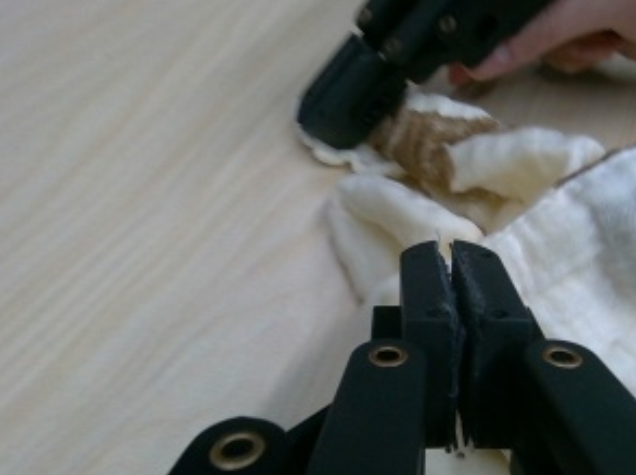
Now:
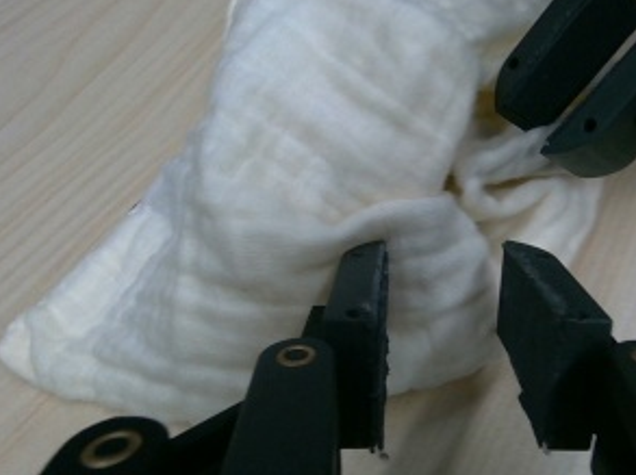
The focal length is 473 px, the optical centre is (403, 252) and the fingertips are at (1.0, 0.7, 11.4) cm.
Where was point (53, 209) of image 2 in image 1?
[63, 286]
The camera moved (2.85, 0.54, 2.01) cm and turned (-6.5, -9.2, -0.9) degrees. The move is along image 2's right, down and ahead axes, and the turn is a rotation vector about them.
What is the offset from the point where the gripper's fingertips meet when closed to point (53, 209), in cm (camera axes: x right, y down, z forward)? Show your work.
Match in image 1: (63, 286)
Lens distortion: small
Corrected for the turn = (63, 286) rotated by (6.5, 9.2, 0.9) degrees = (167, 227)
Parallax in x = 167 − 53 = 114 px
Pixels from centre = 167 − 403 = -236 px
Depth = (focal length × move right − pixels from centre × move ahead) / parallax = (473 × 2.85 − (-236) × 2.01) / 114 = (1348.05 − (-474.36)) / 114 = 1822.41 / 114 = 16.0 cm
Right of the camera ≈ -12.0 cm
Down from the camera ≈ -1.5 cm
Offset = (right, down, depth) − fingertips = (-12.0, -1.5, 16.0) − (1.0, 0.7, 11.4) = (-13.0, -2.2, 4.6) cm
If I closed now, would that point be between the fingertips? no
